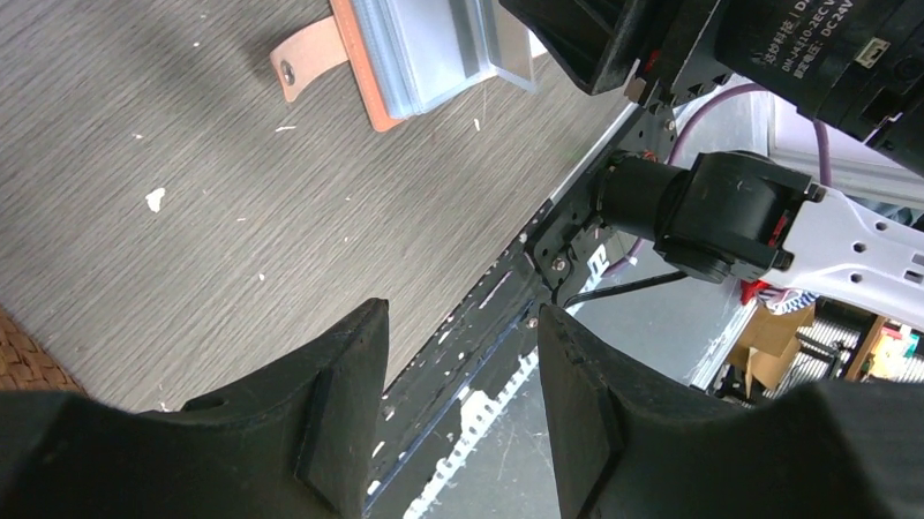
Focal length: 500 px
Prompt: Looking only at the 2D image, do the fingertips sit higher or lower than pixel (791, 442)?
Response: higher

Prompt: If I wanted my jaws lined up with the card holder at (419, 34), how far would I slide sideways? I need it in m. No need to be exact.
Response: left by 0.02

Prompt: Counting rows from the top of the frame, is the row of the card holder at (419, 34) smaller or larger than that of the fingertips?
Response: smaller

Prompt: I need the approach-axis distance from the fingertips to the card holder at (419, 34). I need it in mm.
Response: 161

